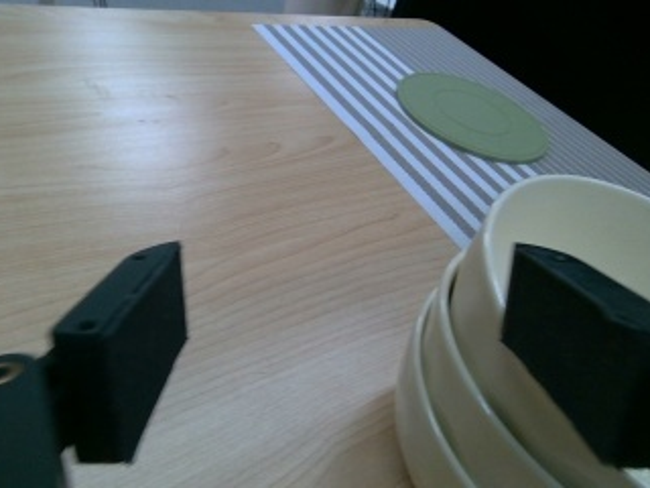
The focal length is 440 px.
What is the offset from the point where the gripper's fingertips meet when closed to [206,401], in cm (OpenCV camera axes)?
(-5.7, 6.1, 7.7)

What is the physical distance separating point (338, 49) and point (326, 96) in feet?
0.385

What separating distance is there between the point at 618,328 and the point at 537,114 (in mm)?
501

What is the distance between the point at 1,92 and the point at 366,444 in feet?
1.078

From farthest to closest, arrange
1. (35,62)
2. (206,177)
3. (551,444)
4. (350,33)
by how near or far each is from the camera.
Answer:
(350,33) → (35,62) → (206,177) → (551,444)

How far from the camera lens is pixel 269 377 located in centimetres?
20.6

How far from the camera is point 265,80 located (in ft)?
1.317

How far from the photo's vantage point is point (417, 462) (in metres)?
0.154

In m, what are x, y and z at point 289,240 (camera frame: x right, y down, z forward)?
(-0.022, -0.002, 0.270)

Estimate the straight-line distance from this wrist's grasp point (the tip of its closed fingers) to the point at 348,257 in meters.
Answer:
0.159

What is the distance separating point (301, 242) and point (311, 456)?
0.124 metres

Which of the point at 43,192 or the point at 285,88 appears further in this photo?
the point at 285,88

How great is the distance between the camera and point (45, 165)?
10.23 inches

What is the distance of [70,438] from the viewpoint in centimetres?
6.6

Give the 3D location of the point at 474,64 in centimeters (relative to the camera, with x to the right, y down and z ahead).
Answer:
(18.9, -22.9, 56.8)

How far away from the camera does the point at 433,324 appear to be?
0.478ft

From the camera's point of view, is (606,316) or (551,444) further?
(551,444)

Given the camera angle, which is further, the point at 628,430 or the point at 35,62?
the point at 35,62

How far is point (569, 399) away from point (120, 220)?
0.235m

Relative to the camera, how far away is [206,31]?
1.453 feet

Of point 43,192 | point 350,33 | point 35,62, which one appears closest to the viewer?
point 43,192

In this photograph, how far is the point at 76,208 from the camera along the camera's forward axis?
0.244 meters

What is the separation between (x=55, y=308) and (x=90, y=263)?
0.030m

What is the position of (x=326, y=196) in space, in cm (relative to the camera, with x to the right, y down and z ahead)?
(0.0, -3.3, 30.8)

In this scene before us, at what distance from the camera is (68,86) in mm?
320

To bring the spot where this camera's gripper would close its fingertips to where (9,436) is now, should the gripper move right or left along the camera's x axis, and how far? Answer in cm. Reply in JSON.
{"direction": "left", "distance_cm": 4.2}

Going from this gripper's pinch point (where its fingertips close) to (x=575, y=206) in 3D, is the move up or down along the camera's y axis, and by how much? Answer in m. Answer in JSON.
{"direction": "up", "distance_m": 0.022}
